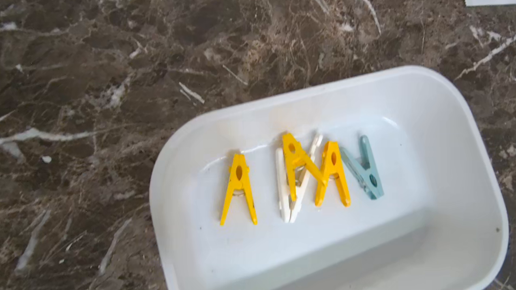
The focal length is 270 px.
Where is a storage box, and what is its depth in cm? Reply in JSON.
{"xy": [483, 162], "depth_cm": 21.1}
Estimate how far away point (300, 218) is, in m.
0.24
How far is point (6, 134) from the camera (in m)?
0.20
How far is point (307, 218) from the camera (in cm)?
23.9
